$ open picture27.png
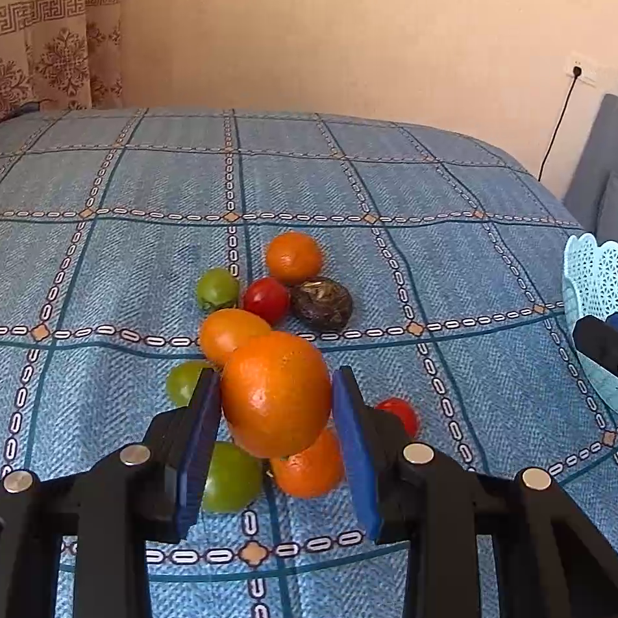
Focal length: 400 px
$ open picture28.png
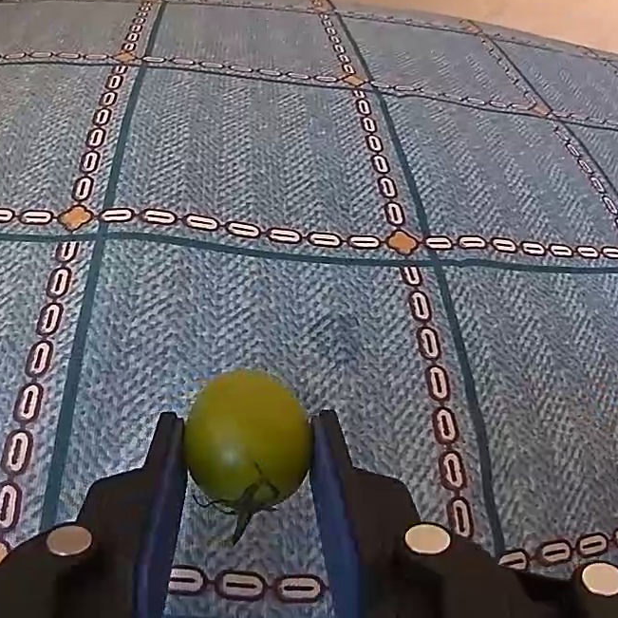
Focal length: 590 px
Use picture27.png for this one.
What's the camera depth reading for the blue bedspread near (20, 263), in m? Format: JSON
{"value_m": 0.27}

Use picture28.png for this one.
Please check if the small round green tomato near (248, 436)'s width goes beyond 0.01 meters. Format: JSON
{"value": true}

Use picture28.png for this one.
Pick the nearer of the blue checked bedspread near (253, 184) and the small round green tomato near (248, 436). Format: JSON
{"value": "small round green tomato"}

